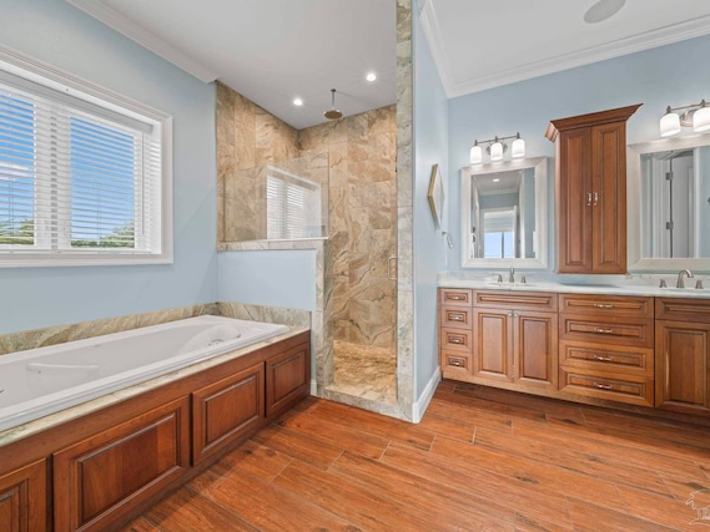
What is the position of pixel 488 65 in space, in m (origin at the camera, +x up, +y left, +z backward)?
(1.91, -1.27, -2.76)

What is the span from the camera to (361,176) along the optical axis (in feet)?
11.9

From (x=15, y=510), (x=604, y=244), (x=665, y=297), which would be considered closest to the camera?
(x=15, y=510)

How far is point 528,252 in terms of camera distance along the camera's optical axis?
2829mm

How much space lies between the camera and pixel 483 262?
2995mm

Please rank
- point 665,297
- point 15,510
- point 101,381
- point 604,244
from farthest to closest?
point 604,244
point 665,297
point 101,381
point 15,510

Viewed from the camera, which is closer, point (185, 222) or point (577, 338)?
point (577, 338)

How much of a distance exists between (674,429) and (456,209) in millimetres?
2328

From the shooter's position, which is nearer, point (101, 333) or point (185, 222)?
point (101, 333)

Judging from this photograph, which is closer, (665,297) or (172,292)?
(665,297)

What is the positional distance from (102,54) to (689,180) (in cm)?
459

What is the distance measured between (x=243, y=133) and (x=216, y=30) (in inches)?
41.0

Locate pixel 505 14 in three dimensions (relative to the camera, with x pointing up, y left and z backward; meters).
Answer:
(1.91, -1.14, -2.20)

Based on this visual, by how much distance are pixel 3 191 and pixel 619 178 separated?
4241 mm

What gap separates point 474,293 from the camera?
253 centimetres

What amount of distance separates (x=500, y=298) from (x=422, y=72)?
6.17 ft

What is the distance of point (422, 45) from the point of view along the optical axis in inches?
86.0

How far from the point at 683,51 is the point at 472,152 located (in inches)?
65.9

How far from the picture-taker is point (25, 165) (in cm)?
182

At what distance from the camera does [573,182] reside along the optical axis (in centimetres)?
243

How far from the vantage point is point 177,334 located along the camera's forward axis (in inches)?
94.4

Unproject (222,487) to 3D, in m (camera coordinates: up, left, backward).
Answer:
(-1.12, 0.67, -1.48)

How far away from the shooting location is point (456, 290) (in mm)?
2598
